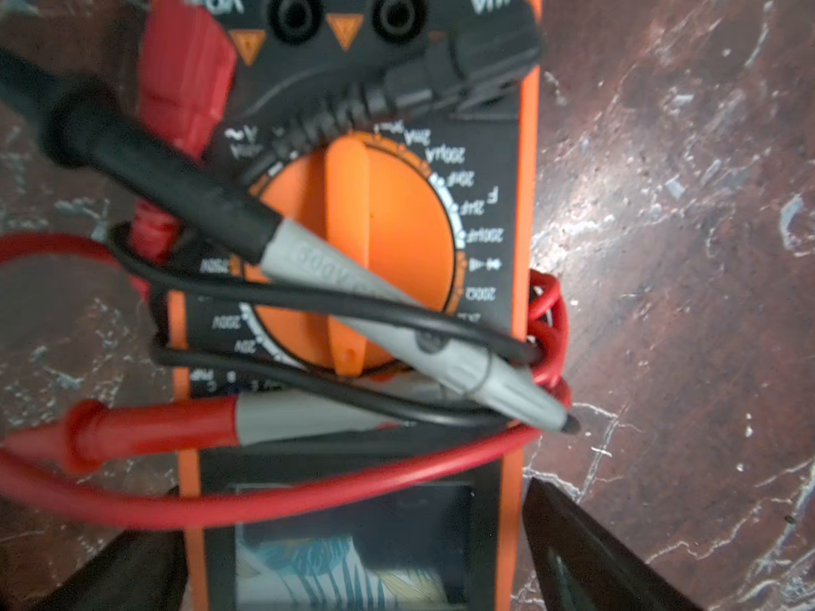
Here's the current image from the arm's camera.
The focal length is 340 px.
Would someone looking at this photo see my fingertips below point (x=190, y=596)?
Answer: No.
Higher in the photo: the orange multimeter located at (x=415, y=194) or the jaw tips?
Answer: The orange multimeter located at (x=415, y=194) is higher in the photo.
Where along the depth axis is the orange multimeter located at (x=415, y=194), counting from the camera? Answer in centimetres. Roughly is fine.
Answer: Depth: 6 centimetres.
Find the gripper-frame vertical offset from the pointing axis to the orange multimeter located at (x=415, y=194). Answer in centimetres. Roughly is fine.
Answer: Go 8 centimetres up.
